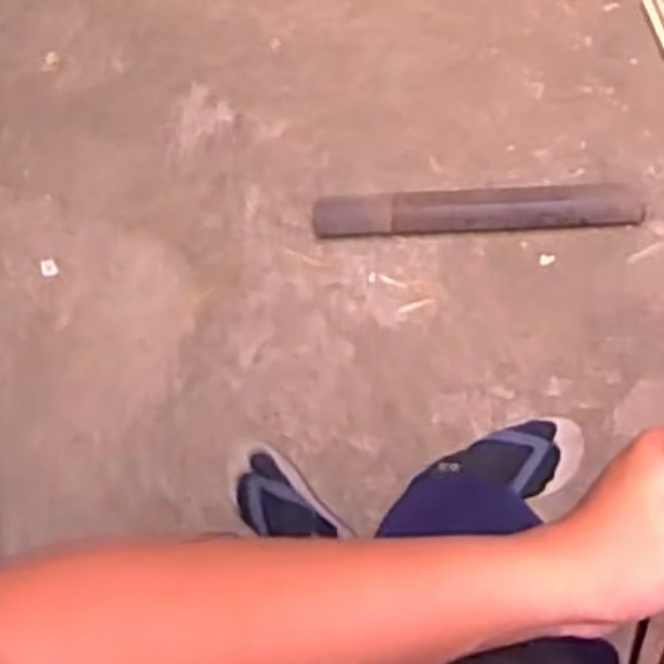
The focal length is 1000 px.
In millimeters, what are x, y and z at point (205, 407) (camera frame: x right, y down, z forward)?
(-193, 116, 1574)

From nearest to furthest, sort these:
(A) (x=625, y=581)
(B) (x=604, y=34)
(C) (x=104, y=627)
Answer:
1. (C) (x=104, y=627)
2. (A) (x=625, y=581)
3. (B) (x=604, y=34)

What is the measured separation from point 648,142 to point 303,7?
1.879 feet

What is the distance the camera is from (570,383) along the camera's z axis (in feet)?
4.902

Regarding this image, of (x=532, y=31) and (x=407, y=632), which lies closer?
(x=407, y=632)

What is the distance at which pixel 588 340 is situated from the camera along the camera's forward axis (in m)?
1.483

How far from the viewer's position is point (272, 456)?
1.540 meters

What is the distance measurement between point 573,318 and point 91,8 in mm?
899

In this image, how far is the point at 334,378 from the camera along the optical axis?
5.105ft

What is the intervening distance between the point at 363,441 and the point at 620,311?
1.446 feet

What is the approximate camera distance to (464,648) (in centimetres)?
44.3

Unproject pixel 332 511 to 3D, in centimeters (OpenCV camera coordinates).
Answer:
(0.3, 26.9, 152.0)

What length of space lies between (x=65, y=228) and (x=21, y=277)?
0.103m

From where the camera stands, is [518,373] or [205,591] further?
[518,373]

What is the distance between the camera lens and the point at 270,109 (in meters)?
1.549

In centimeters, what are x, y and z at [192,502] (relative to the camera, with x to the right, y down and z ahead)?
(-20.7, 25.5, 154.3)

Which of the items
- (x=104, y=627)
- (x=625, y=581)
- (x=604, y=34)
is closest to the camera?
(x=104, y=627)

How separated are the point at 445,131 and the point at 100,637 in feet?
4.067

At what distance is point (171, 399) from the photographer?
159.7cm

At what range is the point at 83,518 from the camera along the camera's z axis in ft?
5.261

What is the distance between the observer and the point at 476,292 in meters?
1.521

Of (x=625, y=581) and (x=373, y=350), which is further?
(x=373, y=350)

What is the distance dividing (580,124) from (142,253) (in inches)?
28.10
